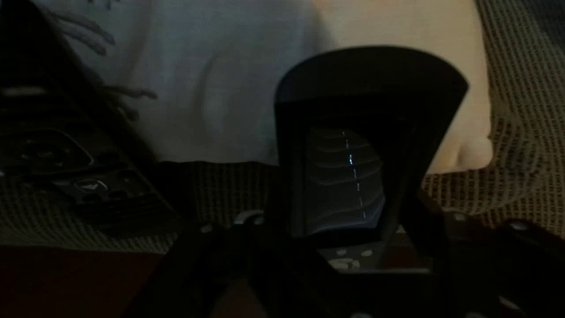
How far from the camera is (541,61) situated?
0.27 meters

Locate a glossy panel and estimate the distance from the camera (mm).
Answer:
[347, 176], 120 mm

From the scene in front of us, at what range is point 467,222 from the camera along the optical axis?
12.1 cm

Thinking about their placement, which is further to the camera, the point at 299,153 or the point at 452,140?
the point at 452,140

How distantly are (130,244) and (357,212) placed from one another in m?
0.18

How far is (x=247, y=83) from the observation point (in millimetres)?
135

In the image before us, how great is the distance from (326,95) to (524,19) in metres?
0.31

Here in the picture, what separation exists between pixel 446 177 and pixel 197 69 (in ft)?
0.51

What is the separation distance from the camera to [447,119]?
0.332 ft

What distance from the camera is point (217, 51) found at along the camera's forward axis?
13.0 cm

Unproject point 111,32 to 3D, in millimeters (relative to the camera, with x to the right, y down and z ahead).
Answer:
(-66, -49, 124)

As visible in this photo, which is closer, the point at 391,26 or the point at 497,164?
the point at 391,26

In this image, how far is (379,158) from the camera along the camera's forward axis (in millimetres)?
113

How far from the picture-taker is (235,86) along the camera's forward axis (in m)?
0.14

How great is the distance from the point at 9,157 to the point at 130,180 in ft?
0.14

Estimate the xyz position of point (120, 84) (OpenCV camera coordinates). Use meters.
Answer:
(-0.067, -0.032, 0.132)

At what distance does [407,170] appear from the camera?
119 millimetres

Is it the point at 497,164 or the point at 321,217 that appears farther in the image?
the point at 497,164
